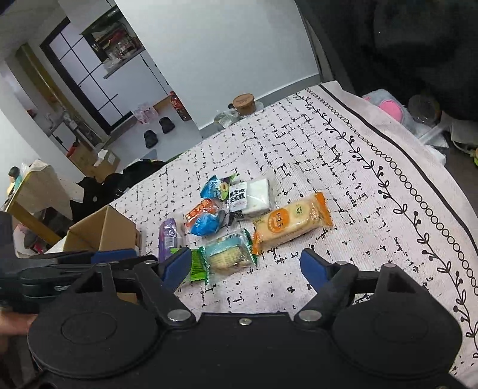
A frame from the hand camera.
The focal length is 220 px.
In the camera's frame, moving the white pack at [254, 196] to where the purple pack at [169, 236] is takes 5 inches to the left, 2 inches down and 1 inch forward.
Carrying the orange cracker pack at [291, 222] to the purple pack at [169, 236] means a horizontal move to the left in the frame.
